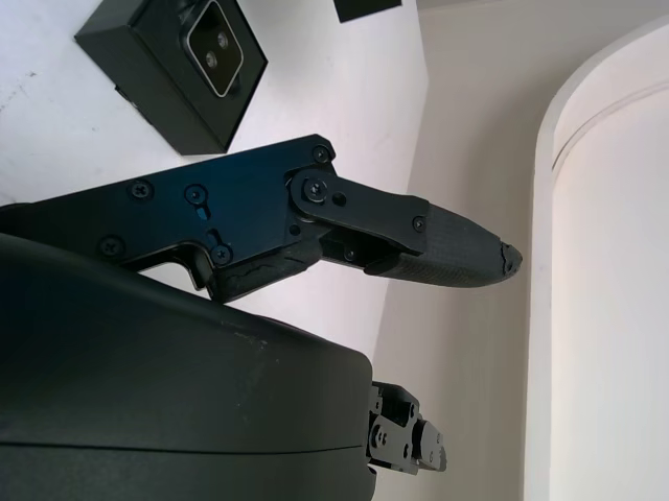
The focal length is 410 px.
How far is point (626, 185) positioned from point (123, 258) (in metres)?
0.996

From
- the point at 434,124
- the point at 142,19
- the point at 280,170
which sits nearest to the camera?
the point at 280,170

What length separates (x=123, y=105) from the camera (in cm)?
22.8

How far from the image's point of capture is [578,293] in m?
0.786

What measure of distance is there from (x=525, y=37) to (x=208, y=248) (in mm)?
1170

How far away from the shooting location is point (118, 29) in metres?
0.187

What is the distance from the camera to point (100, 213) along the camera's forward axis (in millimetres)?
73

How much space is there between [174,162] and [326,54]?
277 mm

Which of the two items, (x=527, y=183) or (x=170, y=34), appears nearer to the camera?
(x=170, y=34)

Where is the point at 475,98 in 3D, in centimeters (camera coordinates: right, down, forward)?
(32.4, -37.6, 100.4)

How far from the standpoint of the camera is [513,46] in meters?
1.011

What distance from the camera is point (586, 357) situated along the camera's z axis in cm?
73.3

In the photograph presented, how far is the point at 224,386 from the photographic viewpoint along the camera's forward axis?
0.211ft

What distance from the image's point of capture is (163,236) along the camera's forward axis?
0.077 meters

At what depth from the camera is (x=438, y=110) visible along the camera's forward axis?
3.344 feet

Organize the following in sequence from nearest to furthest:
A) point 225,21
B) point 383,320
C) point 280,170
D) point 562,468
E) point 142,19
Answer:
1. point 280,170
2. point 142,19
3. point 225,21
4. point 562,468
5. point 383,320

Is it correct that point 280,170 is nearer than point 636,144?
Yes

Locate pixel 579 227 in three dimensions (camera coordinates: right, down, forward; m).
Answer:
(0.487, -0.051, 0.841)

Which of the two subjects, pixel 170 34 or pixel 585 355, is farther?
pixel 585 355

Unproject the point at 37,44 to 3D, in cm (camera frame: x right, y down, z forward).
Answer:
(-14.0, -9.5, 18.6)

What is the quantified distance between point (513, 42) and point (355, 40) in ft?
2.178

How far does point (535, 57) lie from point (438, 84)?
0.234 metres

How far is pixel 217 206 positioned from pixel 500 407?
78.4 cm
